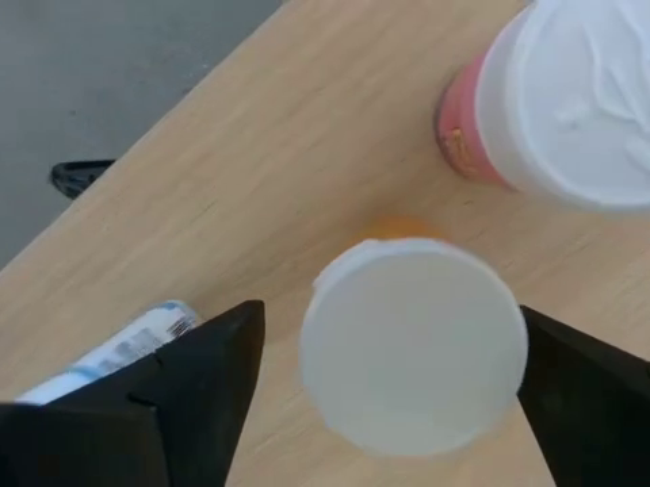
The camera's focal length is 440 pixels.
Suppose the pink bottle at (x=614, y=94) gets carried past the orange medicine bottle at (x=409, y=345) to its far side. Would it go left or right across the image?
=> left
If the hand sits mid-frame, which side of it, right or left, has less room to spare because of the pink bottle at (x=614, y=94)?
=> right
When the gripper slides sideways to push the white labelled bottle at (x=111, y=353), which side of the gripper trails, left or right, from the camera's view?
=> right
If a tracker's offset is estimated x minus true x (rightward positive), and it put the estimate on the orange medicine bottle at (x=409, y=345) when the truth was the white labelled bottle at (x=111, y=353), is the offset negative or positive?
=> positive
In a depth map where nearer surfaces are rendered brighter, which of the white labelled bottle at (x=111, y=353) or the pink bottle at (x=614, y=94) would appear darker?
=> the white labelled bottle
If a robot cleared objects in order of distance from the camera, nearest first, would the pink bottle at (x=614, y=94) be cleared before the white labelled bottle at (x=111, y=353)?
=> yes
